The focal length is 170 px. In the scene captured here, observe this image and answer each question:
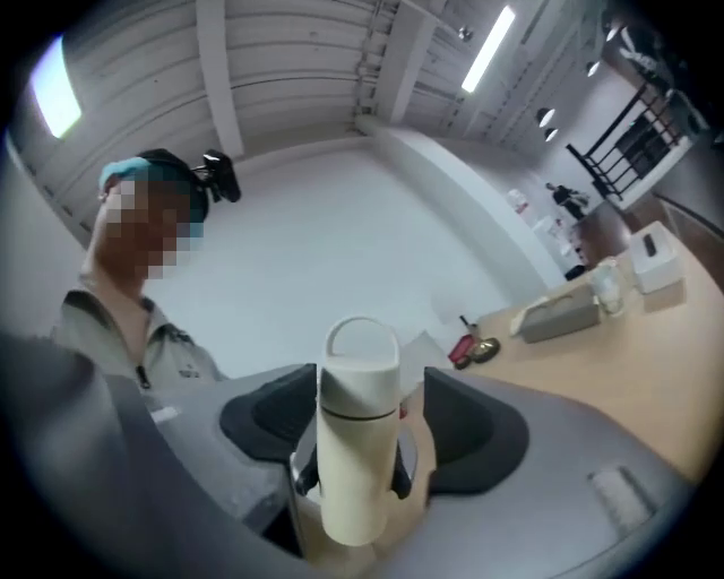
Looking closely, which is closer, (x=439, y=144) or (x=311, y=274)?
(x=311, y=274)

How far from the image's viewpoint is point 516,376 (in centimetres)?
35.2

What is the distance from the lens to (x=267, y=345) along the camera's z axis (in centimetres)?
68.0

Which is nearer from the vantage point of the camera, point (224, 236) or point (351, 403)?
point (351, 403)

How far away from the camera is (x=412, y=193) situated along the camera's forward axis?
1.284m

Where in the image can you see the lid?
(362, 363)

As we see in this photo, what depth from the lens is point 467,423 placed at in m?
0.053

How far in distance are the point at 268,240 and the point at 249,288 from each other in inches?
11.78

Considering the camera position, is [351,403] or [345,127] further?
[345,127]

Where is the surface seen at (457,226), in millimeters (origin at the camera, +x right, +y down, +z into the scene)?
(730, -460, 1237)

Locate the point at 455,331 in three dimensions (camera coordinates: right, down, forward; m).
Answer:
(0.496, 0.266, 0.874)

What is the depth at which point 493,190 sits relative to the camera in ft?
3.976

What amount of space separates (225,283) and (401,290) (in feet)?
3.045

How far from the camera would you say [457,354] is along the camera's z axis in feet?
2.331

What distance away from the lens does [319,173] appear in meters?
1.179

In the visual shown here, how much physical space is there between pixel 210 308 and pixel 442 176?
5.724 feet

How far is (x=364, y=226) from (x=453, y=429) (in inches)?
42.07

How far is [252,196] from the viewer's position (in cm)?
98.0

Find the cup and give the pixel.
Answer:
(359, 476)
